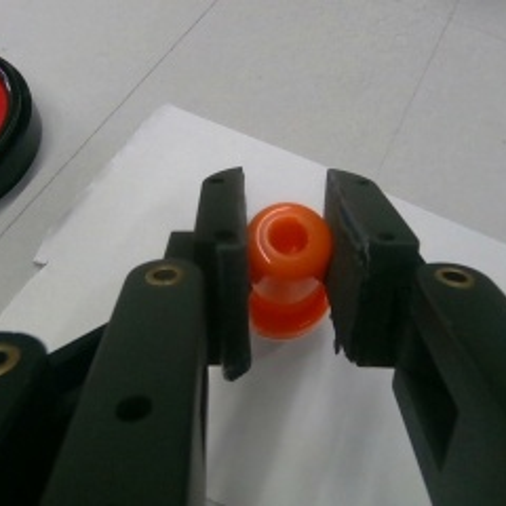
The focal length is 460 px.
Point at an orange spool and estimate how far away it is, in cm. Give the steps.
Location: (287, 232)
Endpoints: (288, 203), (288, 338)
Apparent size = 338 − 203 = 135 px
Real size ≈ 3.1 cm
Depth = focal length × real size ÷ apparent size = 460 × 3.1 ÷ 135 = 10.6 cm
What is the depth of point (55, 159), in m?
0.15
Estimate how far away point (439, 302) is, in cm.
6.7
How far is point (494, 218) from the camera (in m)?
0.15
